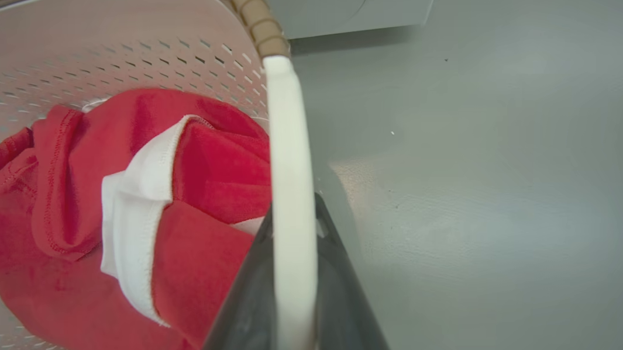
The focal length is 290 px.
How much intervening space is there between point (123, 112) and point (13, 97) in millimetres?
83

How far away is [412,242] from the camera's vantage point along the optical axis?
20.4 cm

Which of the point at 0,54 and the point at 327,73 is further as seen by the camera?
the point at 327,73

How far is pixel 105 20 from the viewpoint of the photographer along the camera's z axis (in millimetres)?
155

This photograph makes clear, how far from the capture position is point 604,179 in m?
0.19

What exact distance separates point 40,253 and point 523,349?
0.33m

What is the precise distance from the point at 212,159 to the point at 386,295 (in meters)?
0.15

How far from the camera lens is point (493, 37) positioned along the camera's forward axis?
223 mm

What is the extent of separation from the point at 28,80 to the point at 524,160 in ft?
1.11

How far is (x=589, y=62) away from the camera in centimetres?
20.5

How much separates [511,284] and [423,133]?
4.73 inches

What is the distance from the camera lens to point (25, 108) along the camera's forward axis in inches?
7.91

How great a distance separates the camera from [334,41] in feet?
0.81

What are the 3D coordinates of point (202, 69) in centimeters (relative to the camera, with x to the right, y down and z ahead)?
(-6.6, -6.4, 17.6)

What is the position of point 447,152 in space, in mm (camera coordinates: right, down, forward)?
(100, -17, 213)

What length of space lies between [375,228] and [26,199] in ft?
0.81

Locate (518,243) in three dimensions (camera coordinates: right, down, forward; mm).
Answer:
(140, 46, 190)

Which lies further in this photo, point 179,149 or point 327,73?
point 327,73

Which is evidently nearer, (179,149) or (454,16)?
(179,149)

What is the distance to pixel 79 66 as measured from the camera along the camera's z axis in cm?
17.8

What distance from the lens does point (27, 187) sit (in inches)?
7.51
